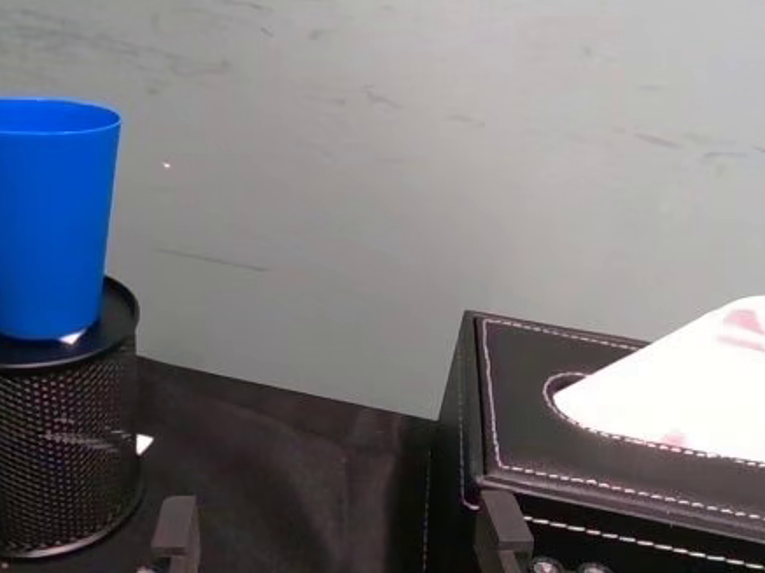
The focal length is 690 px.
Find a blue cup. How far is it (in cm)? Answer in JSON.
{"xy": [30, 162], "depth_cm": 22.5}
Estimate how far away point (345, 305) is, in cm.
68.3
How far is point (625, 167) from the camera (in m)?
0.566
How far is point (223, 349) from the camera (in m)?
0.743
